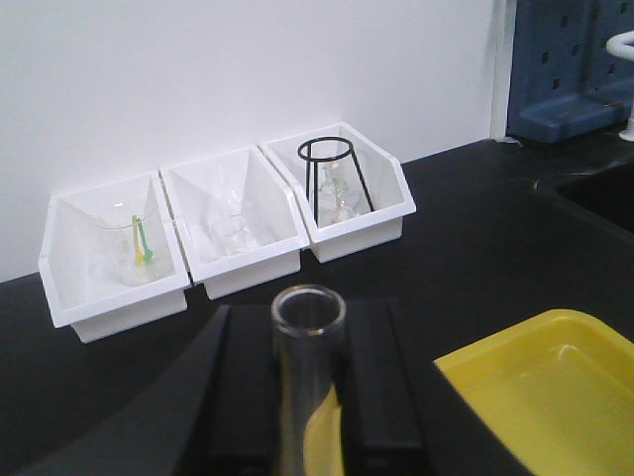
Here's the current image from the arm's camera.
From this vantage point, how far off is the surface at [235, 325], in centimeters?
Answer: 10.7 cm
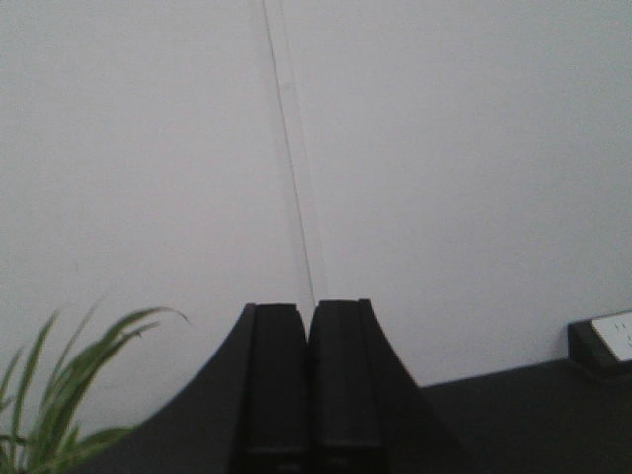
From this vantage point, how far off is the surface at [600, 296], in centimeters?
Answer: 89.7 cm
